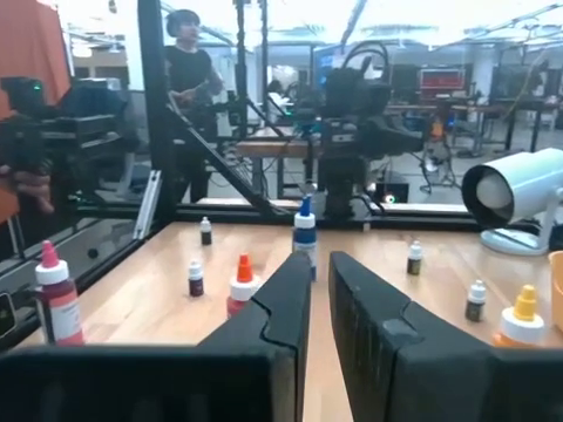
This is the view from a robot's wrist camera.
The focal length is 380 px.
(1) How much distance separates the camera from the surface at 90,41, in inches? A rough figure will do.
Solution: 127in.
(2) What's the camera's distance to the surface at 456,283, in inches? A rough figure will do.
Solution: 21in.
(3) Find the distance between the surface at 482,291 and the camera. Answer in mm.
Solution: 432mm.
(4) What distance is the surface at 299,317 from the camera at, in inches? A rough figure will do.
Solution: 3in.
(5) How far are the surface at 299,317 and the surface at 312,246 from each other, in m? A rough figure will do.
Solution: 0.46m.
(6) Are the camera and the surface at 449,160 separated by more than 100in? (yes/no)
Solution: Yes.
